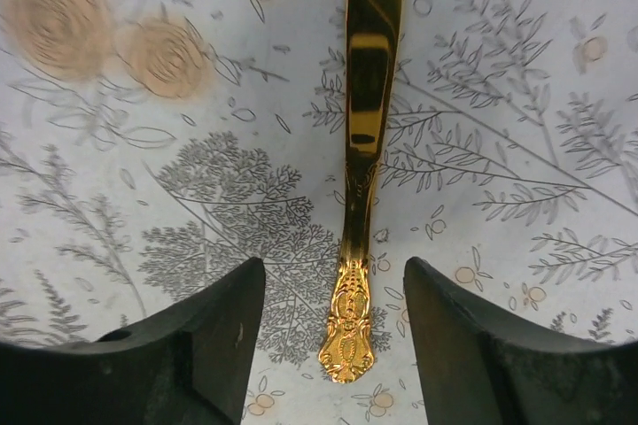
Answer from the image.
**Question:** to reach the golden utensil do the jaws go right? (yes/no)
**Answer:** Yes

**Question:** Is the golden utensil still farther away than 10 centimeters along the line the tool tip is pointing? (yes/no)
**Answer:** No

